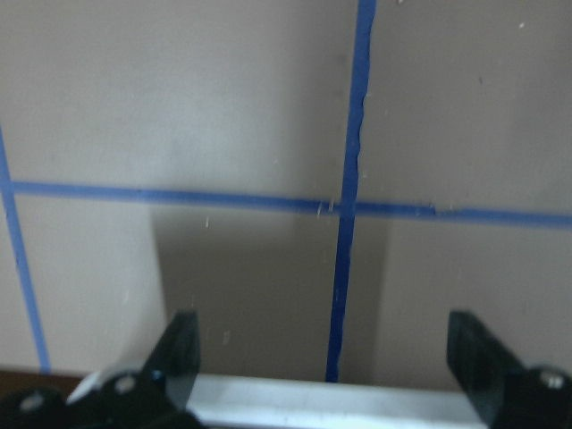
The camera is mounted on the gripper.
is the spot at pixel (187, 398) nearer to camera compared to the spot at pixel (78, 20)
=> yes
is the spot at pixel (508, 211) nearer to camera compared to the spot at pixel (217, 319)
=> yes
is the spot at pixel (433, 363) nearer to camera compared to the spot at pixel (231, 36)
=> no
